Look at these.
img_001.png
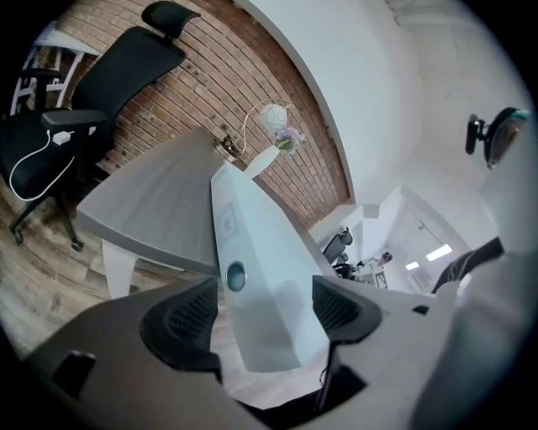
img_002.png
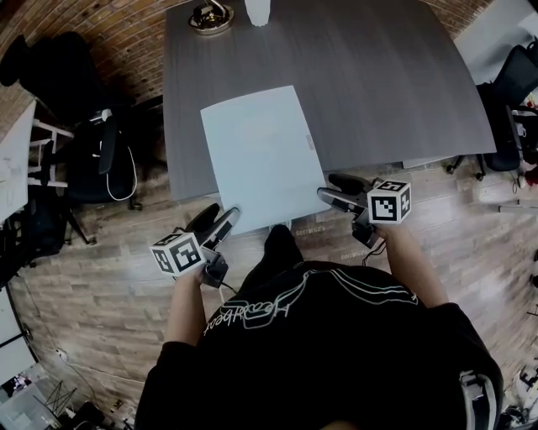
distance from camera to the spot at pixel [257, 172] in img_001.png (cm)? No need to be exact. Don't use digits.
sixty-five centimetres

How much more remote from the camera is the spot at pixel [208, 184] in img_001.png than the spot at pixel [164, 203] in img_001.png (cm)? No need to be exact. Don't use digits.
thirteen centimetres

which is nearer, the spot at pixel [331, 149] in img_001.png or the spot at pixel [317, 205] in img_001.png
the spot at pixel [331, 149] in img_001.png

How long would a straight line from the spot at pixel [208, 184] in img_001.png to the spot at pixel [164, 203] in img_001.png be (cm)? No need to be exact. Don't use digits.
fourteen centimetres

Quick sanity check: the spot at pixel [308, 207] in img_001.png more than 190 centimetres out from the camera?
no

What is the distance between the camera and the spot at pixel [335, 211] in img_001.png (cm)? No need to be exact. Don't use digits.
one hundred sixty-one centimetres

